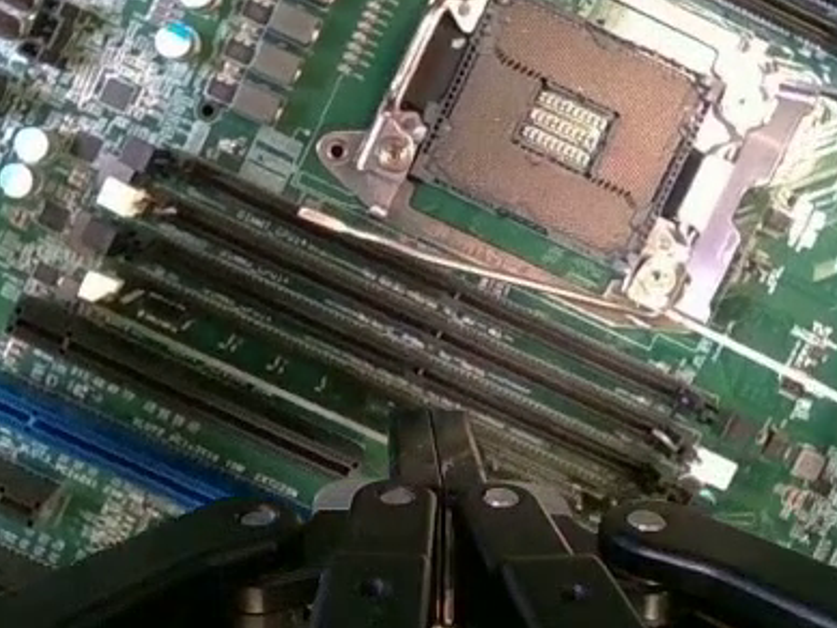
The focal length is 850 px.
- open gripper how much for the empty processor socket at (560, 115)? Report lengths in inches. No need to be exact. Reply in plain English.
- The width across the empty processor socket at (560, 115) works out to 2 in.
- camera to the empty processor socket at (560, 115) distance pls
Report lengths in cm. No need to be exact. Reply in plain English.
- The estimated depth of the empty processor socket at (560, 115) from the camera is 20 cm.
